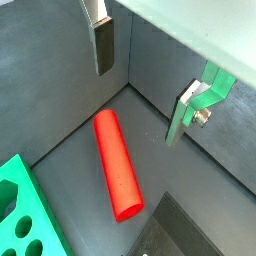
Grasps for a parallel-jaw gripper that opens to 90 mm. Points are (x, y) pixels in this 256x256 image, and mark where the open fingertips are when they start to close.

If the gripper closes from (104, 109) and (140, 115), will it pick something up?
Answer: No

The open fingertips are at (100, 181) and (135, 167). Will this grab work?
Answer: Yes

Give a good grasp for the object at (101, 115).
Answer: [[97, 170], [133, 155]]

